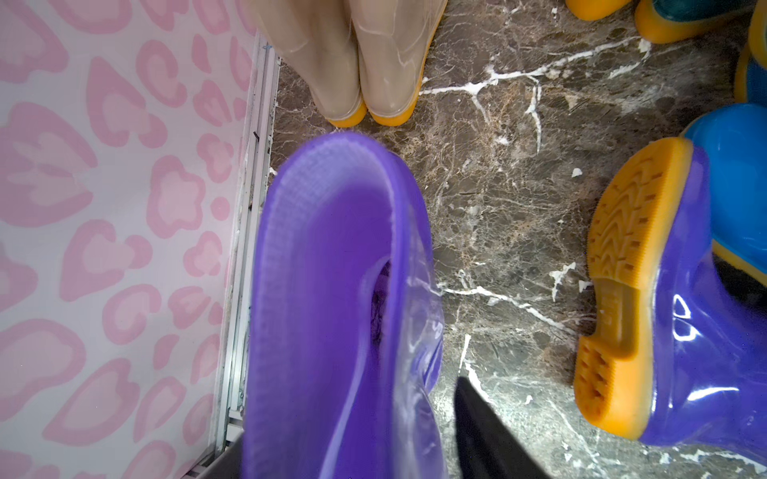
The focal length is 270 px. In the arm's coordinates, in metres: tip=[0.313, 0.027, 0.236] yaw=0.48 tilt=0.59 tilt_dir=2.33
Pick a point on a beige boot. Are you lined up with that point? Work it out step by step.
Beige boot: pixel (305, 27)
Where the gripper would land: (409, 303)
Error right in the picture ≈ -0.057 m
Error up in the picture ≈ 0.190 m
Picture right, in the arm's axes = (cos(yaw), sin(yaw)) = (cos(0.48), sin(0.48)) = (0.887, 0.462)
Picture up, in the arm's axes = (-sin(yaw), cos(yaw)) = (-0.462, 0.887)
Move = error right × picture right + error up × picture up = -0.057 × (0.887, 0.462) + 0.190 × (-0.462, 0.887) = (-0.138, 0.142) m
New position = tip + move = (0.313, 0.027) + (-0.138, 0.142) = (0.175, 0.169) m
Length of the move = √((-0.138)² + 0.142²) = 0.198 m
Lined up (within 0.02 m)? 0.198 ≥ 0.02, so no
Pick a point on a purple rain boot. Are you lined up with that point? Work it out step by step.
Purple rain boot: pixel (672, 366)
Where the gripper would land: (409, 303)
Error right in the picture ≈ 0.203 m
Error up in the picture ≈ -0.032 m
Picture right, in the arm's axes = (cos(yaw), sin(yaw)) = (cos(0.48), sin(0.48)) = (0.887, 0.462)
Picture up, in the arm's axes = (-sin(yaw), cos(yaw)) = (-0.462, 0.887)
Move = error right × picture right + error up × picture up = 0.203 × (0.887, 0.462) + (-0.032) × (-0.462, 0.887) = (0.195, 0.065) m
New position = tip + move = (0.313, 0.027) + (0.195, 0.065) = (0.508, 0.092) m
Length of the move = √(0.195² + 0.065²) = 0.206 m
Lined up (within 0.02 m)? 0.206 ≥ 0.02, so no
